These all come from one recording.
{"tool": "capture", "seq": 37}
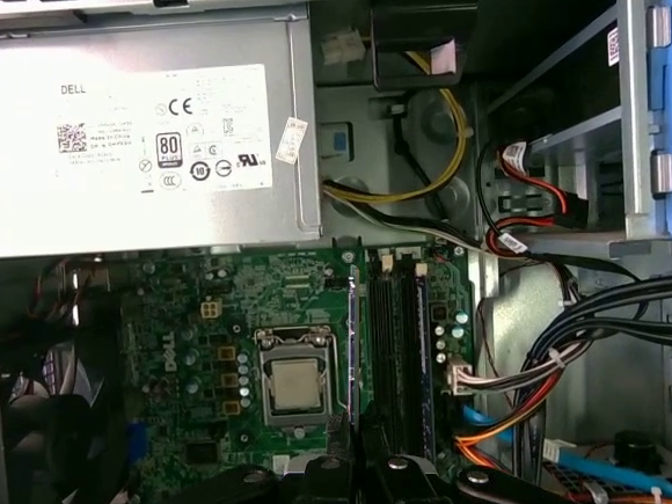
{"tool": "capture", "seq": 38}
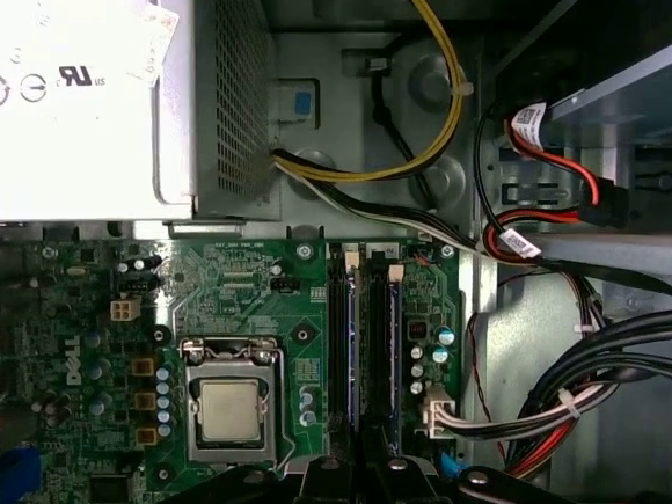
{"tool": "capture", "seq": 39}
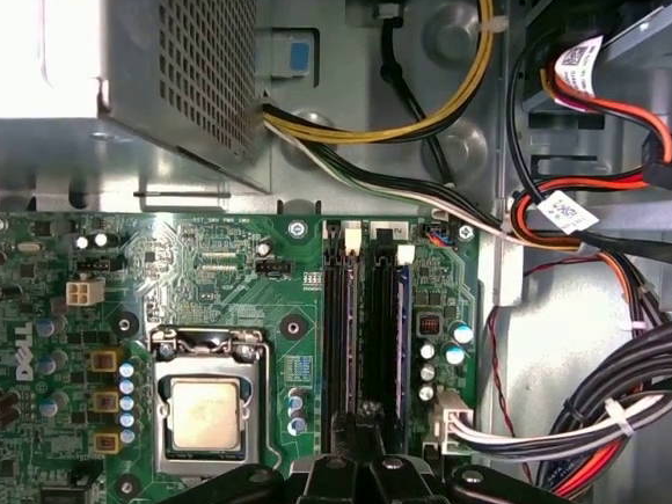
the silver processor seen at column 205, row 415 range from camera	19.7 centimetres.
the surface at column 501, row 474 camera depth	10.1 centimetres.
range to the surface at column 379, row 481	9.9 centimetres.
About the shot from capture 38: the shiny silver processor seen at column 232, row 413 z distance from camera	23.3 centimetres.
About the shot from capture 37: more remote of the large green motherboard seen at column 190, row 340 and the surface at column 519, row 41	The large green motherboard seen at column 190, row 340.
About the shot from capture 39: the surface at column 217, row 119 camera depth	11.5 centimetres.
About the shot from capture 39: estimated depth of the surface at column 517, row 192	20.2 centimetres.
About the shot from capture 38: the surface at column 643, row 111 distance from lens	15.9 centimetres.
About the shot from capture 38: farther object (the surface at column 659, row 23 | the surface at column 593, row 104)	The surface at column 593, row 104.
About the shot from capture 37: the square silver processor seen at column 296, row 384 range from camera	30.0 centimetres.
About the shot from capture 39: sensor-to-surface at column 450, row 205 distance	19.3 centimetres.
